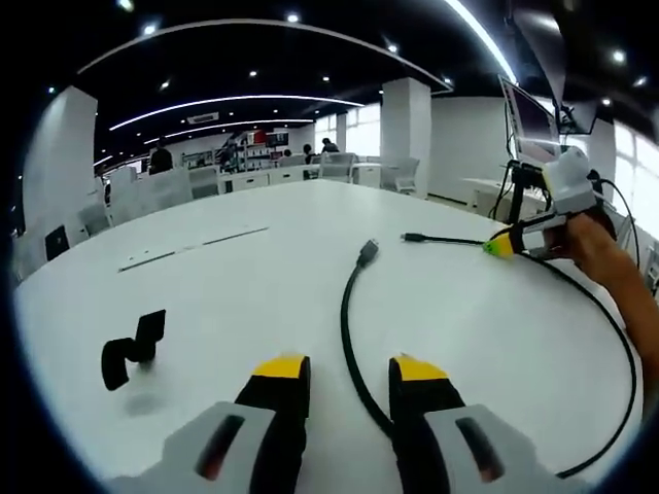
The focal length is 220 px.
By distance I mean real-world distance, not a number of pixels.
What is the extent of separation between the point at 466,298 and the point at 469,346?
0.194 feet

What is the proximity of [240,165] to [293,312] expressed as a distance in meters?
5.431

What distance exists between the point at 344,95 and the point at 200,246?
5.640m

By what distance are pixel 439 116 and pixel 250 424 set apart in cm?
555.4

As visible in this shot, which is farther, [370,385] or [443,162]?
[443,162]

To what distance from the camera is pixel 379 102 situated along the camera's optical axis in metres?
4.640

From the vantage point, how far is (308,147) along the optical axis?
448.3cm

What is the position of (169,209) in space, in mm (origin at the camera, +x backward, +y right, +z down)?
(-601, -656, -166)

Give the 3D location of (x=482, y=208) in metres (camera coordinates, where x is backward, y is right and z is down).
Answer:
(-1.731, 1.293, -0.430)

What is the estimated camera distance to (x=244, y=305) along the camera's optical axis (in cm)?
16.7

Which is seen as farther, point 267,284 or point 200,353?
point 267,284

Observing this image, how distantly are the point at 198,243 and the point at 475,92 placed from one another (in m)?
5.174

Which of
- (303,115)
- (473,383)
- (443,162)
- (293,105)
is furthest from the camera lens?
(303,115)

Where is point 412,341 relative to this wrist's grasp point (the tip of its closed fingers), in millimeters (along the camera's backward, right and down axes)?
(-10, 48, 9)

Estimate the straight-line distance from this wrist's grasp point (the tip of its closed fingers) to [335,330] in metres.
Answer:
0.023

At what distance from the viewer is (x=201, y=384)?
9.3cm

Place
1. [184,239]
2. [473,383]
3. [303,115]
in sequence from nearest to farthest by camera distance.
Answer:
1. [473,383]
2. [184,239]
3. [303,115]

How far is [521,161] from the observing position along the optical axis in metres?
0.326

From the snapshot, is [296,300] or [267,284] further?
[267,284]

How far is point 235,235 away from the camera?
1.054ft

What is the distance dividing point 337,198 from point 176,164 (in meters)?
6.518

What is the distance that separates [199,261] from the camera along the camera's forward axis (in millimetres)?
236

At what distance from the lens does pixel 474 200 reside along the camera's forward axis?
179.6cm

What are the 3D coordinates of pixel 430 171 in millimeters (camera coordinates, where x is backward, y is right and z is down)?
(-4630, 2030, -1964)

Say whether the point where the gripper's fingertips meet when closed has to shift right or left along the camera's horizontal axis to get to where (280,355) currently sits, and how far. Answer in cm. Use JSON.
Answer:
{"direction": "left", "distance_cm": 3.9}

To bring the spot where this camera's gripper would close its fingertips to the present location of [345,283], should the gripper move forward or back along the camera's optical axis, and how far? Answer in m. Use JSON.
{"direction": "forward", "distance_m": 0.076}

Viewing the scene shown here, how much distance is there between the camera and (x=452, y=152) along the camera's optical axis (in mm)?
4032
